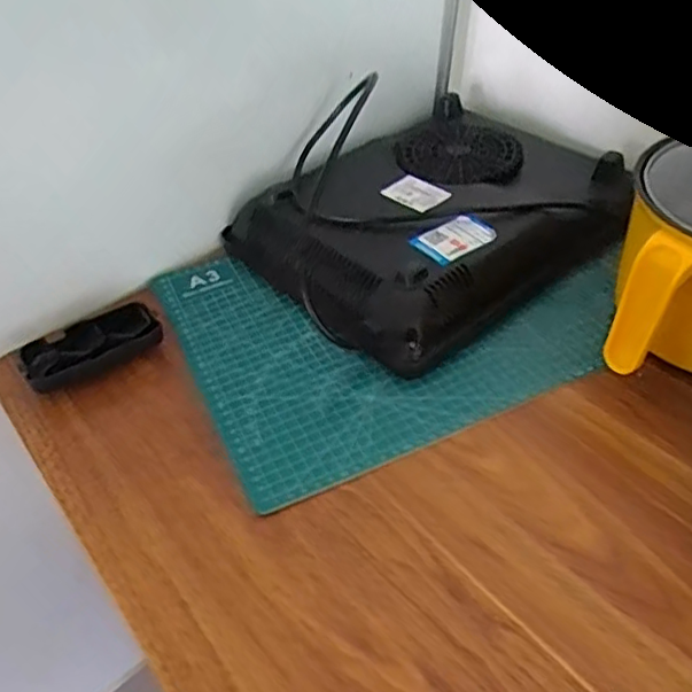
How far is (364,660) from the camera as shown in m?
0.389

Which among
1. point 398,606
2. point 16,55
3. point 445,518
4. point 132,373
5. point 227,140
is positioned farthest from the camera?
point 227,140

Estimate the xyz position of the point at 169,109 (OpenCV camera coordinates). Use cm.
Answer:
(-14.6, -19.5, 57.7)

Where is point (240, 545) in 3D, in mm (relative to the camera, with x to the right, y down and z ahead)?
(-68, 128, 449)

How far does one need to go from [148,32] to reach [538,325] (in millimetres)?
378

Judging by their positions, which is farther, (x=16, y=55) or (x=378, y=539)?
(x=378, y=539)

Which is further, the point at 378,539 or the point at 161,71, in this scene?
the point at 161,71

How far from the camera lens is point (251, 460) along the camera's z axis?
497 mm

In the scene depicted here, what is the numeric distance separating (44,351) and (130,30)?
260 mm

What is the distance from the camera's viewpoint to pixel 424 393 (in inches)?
21.17

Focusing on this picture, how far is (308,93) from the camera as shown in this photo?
2.469 feet

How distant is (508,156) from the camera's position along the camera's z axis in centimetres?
69.1

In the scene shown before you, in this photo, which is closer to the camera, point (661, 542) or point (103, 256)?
point (661, 542)

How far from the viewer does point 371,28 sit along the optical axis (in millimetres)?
805

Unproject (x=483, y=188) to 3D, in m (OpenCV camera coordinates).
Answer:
(0.129, -0.147, 0.655)

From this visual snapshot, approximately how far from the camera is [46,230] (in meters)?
0.514

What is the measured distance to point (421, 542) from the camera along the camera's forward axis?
0.441 m

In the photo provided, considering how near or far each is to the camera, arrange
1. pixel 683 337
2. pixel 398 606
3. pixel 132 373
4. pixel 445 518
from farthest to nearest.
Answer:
pixel 132 373 → pixel 683 337 → pixel 445 518 → pixel 398 606

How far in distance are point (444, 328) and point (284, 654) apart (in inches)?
10.64

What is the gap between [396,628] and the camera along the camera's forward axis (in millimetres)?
400

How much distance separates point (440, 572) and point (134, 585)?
18.8cm

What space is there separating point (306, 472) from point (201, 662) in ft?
0.459

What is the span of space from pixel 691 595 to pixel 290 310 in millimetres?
374
